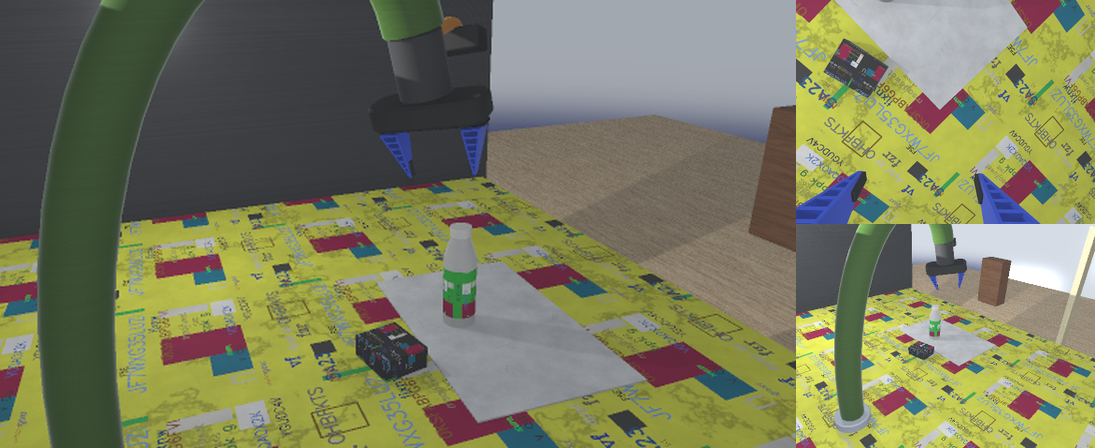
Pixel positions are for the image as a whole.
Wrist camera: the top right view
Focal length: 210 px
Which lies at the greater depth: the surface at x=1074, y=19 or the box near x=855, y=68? the surface at x=1074, y=19
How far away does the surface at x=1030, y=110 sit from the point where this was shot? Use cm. approximately 43.9 centimeters
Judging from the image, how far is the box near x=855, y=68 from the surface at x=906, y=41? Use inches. approximately 3.8 inches
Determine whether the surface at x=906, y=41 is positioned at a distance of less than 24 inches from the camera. yep
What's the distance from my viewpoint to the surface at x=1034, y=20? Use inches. approximately 15.7 inches
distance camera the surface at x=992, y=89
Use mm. approximately 414 millimeters
